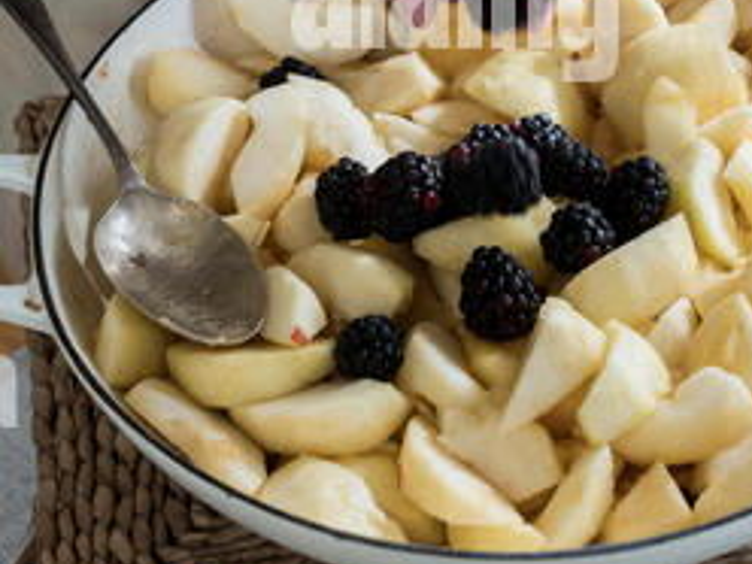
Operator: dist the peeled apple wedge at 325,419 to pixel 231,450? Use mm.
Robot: 30mm
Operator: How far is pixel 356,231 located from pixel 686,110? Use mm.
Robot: 123mm
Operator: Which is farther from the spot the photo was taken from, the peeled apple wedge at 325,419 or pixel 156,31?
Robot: pixel 156,31
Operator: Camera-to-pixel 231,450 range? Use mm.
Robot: 711mm
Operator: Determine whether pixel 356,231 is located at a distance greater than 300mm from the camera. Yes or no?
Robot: yes
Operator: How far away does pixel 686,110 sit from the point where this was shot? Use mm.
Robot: 793mm
